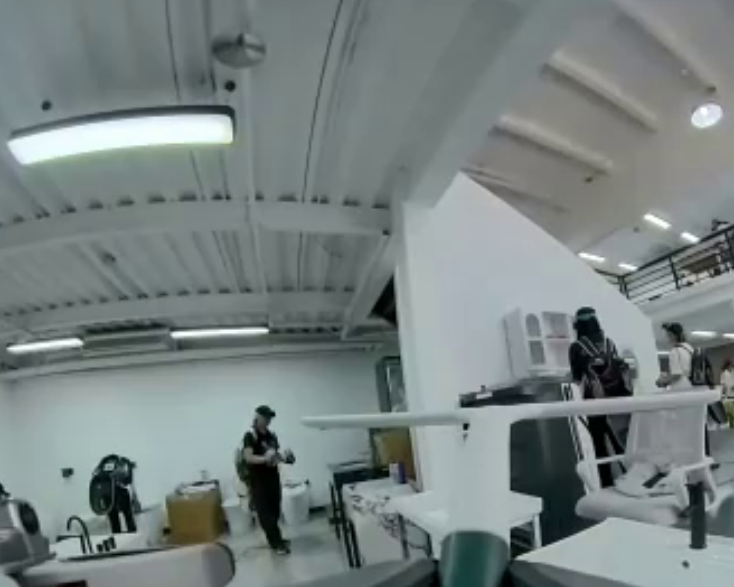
Operator: Am I right that the spot at pixel (560, 339) is closer to the camera than the spot at pixel (247, 368), or not?
(1) No (2) Yes
Robot: 2
Operator: Need the farther of the spot at pixel (428, 276) and the spot at pixel (659, 294) from the camera.
(1) the spot at pixel (659, 294) (2) the spot at pixel (428, 276)
Robot: 1
Operator: Compared to the spot at pixel (513, 240), how much farther from the lens is the spot at pixel (632, 209)?
(1) 4.54 meters (2) 2.32 meters
Robot: 2
Operator: From where this photo was taken, how far away is the spot at pixel (283, 321)?
(1) 4.85 meters (2) 8.71 meters (3) 2.70 meters
Robot: 1
Operator: what's the real distance the spot at pixel (659, 294) to the spot at pixel (632, 209)
(1) 0.44 meters (2) 0.20 meters (3) 2.00 meters (4) 0.94 meters
Robot: 3
